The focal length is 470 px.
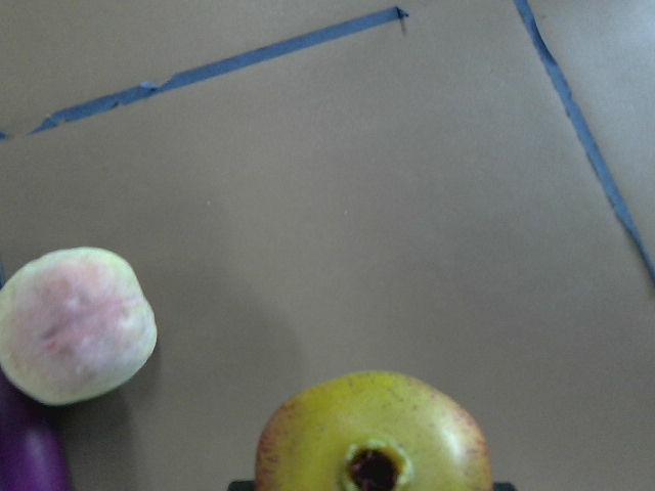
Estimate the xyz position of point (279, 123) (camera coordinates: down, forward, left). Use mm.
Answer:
(-82, 321, 33)

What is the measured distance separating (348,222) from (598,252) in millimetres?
172

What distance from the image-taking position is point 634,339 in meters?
0.314

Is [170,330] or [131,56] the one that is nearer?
[170,330]

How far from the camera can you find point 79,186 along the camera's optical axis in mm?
303

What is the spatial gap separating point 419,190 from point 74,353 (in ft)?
0.734

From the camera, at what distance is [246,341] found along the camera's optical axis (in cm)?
29.4

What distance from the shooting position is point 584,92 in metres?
0.343

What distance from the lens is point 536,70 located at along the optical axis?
1.127 feet

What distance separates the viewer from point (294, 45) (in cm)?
33.1

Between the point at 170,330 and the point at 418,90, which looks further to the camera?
the point at 418,90

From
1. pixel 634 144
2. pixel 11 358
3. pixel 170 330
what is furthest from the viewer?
pixel 634 144

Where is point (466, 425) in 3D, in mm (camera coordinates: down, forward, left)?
(51, 133, -38)

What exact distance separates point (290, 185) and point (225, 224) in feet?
0.162

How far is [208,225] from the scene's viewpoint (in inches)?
12.00

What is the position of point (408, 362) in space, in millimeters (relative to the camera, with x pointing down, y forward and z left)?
(75, 300, -51)

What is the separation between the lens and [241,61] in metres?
0.326

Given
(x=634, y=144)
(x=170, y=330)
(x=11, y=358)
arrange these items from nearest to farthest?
(x=11, y=358), (x=170, y=330), (x=634, y=144)

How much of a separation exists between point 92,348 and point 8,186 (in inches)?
5.66

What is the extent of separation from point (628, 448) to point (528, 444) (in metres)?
0.067

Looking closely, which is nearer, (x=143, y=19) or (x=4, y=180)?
(x=4, y=180)

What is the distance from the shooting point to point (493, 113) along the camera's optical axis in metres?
0.335

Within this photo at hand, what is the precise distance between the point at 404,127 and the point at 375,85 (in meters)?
0.037
